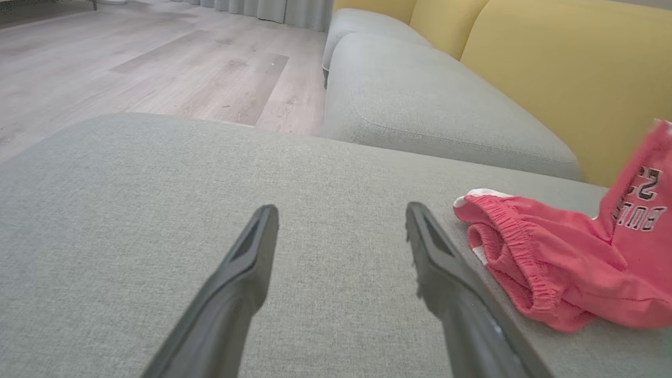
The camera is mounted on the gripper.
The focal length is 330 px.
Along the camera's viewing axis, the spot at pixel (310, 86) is 1.9 metres out.
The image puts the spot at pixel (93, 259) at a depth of 0.2 metres.
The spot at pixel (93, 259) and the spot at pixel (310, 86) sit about 1.8 metres from each other.
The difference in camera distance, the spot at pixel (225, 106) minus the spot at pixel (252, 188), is 1.1 metres.
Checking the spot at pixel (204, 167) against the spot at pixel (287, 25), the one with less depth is the spot at pixel (204, 167).
